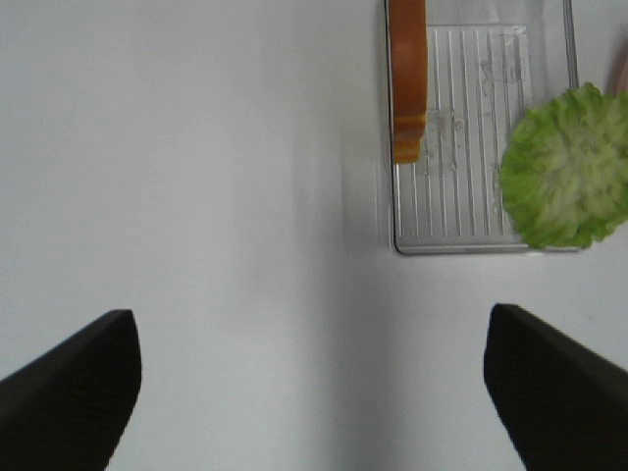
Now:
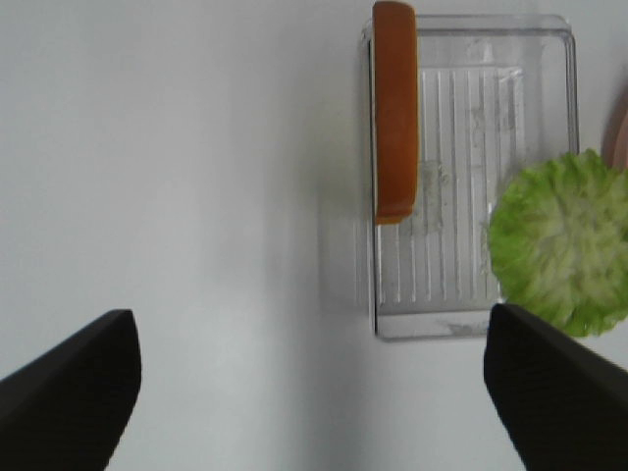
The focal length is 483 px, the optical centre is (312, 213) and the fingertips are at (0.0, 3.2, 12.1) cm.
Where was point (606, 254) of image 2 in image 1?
[607, 173]
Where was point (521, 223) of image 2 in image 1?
[529, 161]
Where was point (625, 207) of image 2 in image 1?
[621, 128]
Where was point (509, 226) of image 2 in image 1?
[519, 165]
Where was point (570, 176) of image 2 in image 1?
[571, 110]
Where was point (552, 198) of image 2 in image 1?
[557, 134]
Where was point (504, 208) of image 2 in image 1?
[514, 149]
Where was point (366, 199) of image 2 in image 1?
[385, 143]
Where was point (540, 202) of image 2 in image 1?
[545, 139]
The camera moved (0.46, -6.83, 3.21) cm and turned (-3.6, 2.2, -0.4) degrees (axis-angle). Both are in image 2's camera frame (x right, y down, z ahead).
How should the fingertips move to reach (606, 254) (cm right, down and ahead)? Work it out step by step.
Same point in image 1: (607, 173)
Lens distortion: small
Corrected for the turn = (607, 173) rotated by (3.6, -2.2, 0.4) degrees = (584, 145)
Shift in y = 145 − 254 = -109 px
Pixels from centre = 145 − 213 = -68 px
Depth = (focal length × move down − pixels from centre × move ahead) ÷ shift = (483 × (-6.83) − (-68) × 3.21) ÷ (-109) = (-3298.89 − (-218.28)) ÷ (-109) = -3080.61 ÷ (-109) = 28.3 cm
Right of the camera ≈ 17.0 cm
Down from the camera ≈ 2.4 cm
Offset = (right, down, depth) − fingertips = (17.0, 2.4, 28.3) − (0.0, 3.2, 12.1) = (17.0, -0.8, 16.2) cm
Between the fingers? no
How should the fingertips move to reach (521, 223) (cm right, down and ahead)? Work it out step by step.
Same point in image 1: (529, 161)
Lens distortion: small
Corrected for the turn = (529, 161) rotated by (3.6, -2.2, 0.4) degrees = (509, 133)
Shift in y = 133 − 223 = -90 px
Pixels from centre = 133 − 213 = -80 px
Depth = (focal length × move down − pixels from centre × move ahead) ÷ shift = (483 × (-6.83) − (-80) × 3.21) ÷ (-90) = (-3298.89 − (-256.8)) ÷ (-90) = -3042.09 ÷ (-90) = 33.8 cm
Right of the camera ≈ 14.5 cm
Down from the camera ≈ 0.6 cm
Offset = (right, down, depth) − fingertips = (14.5, 0.6, 33.8) − (0.0, 3.2, 12.1) = (14.5, -2.6, 21.7) cm
Between the fingers? no
